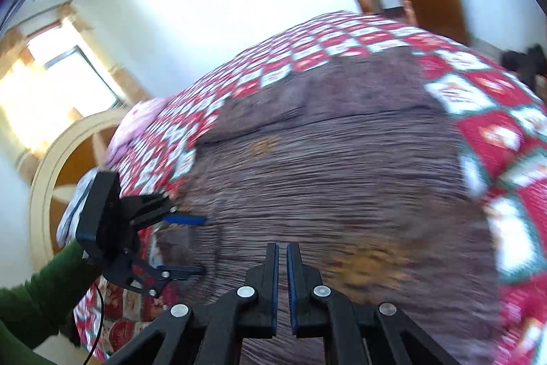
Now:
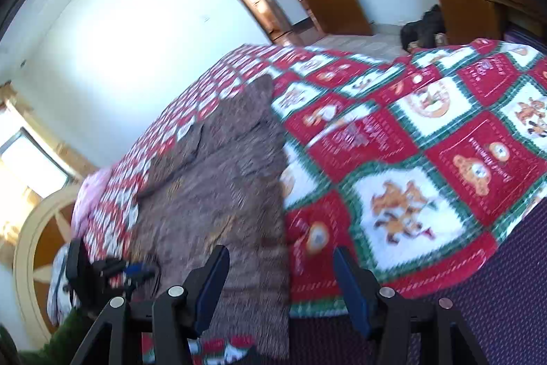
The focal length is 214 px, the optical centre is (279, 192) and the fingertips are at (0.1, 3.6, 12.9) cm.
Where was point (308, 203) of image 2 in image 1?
[524, 281]
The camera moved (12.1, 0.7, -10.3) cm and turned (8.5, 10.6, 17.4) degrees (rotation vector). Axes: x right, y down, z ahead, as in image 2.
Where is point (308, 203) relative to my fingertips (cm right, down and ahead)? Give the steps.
In image 1: (524, 281)
Lens distortion: too large to triangulate
Estimated depth ≈ 18.3 cm
Right of the camera = (x − centre x) × depth / focal length = (308 − 279) × 18.3 / 214 = 2.5 cm
Down from the camera = (y − centre y) × depth / focal length = (203 − 192) × 18.3 / 214 = 0.9 cm
From the fingertips = (right, down, depth) − fingertips = (2.5, 0.9, 18.3) − (0.1, 3.6, 12.9) = (2.4, -2.7, 5.4) cm
Between the fingers? no
